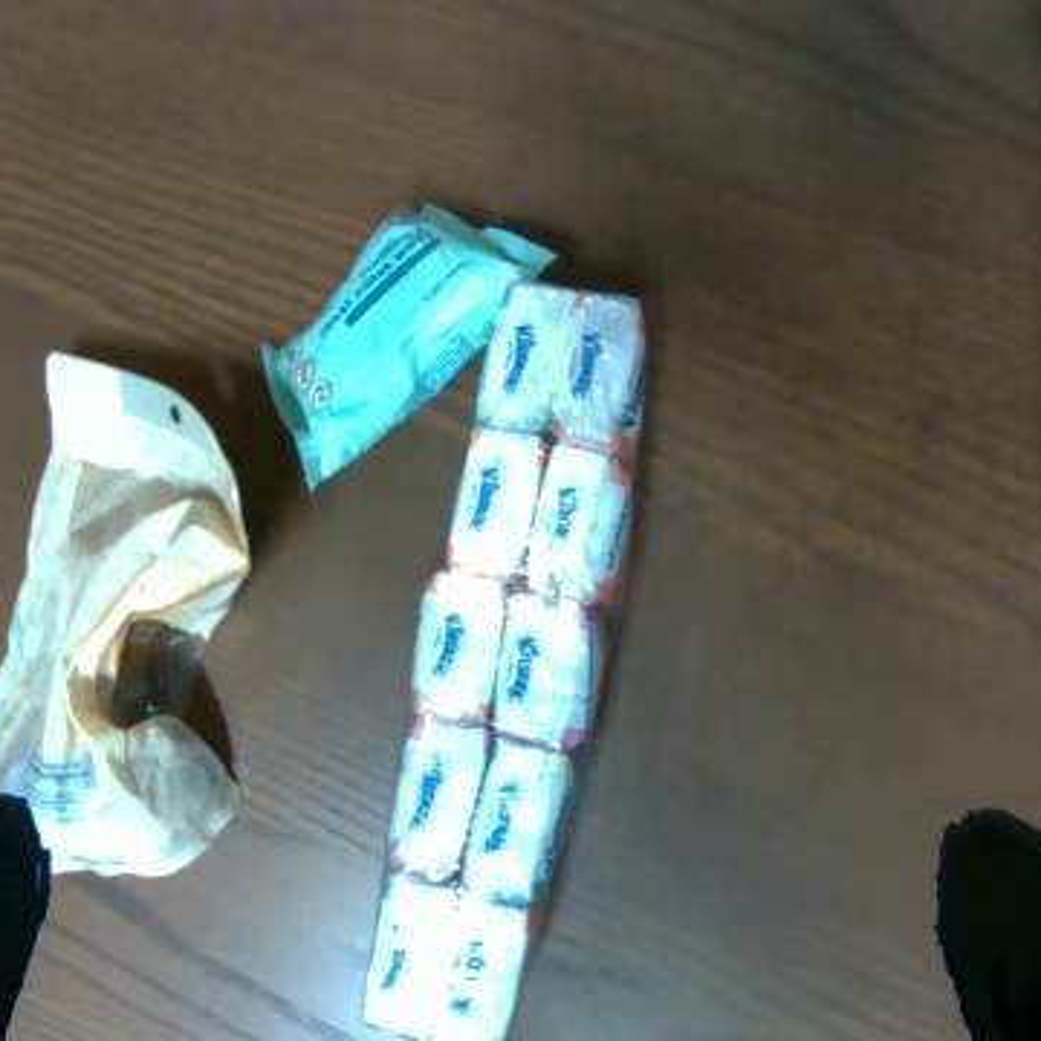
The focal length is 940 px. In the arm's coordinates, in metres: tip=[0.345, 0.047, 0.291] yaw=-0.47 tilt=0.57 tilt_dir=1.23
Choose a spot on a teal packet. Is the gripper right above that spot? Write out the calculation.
Teal packet: at (403, 328)
Going straight down, the gripper lands at: (541, 692)
Gap right in the picture ≈ -0.055 m
Gap up in the picture ≈ 0.139 m
Picture right, in the arm's axes = (cos(yaw), sin(yaw)) = (cos(-0.47), sin(-0.47)) = (0.892, -0.453)
Picture up, in the arm's axes = (-sin(yaw), cos(yaw)) = (0.453, 0.892)
Move = gap right · picture right + gap up · picture up = -0.055 · (0.892, -0.453) + 0.139 · (0.453, 0.892) = (0.014, 0.149) m
Goal = tip + move = (0.345, 0.047) + (0.014, 0.149) = (0.359, 0.196) m
Length of the move = √(0.014² + 0.149²) = 0.150 m
Lined up (within 0.02 m)? 0.150 ≥ 0.02, so no
